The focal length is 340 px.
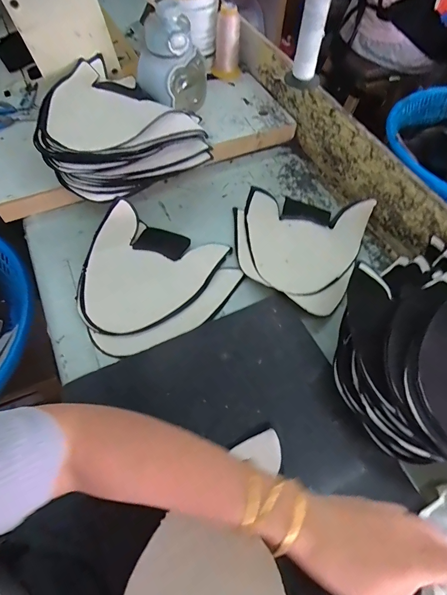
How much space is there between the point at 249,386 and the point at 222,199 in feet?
1.124

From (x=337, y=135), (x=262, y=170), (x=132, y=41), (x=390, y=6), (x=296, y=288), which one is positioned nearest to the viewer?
(x=296, y=288)

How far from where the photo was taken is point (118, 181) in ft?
1.704

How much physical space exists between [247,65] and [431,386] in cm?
72.7

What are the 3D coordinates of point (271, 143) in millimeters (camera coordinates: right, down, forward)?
(93, -299, 670)

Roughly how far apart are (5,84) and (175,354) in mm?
697

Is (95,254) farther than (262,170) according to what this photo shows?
No

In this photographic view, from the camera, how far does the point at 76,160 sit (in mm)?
501

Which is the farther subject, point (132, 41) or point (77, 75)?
point (132, 41)

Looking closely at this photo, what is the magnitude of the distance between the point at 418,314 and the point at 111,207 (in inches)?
17.85

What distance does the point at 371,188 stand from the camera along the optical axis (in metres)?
0.552

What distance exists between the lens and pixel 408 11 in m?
1.245

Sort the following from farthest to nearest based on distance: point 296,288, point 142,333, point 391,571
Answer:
1. point 296,288
2. point 142,333
3. point 391,571

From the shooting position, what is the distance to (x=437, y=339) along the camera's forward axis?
0.360 meters

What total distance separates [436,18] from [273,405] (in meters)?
1.710

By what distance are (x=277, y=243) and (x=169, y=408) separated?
304mm

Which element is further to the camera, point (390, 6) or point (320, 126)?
point (390, 6)

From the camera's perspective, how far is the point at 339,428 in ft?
1.252

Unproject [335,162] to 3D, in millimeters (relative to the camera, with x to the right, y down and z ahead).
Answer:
(199, -241, 612)

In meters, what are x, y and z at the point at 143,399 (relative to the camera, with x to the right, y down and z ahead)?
(-0.090, 0.114, 0.385)

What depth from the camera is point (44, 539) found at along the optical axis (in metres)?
0.412

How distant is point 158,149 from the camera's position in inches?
20.48

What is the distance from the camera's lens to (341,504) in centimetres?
27.5
